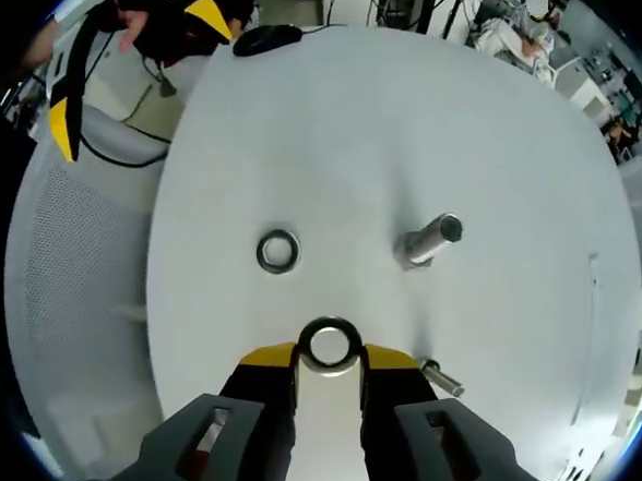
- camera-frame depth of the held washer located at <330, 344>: 0.162 m
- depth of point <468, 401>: 0.139 m
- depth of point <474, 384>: 0.144 m
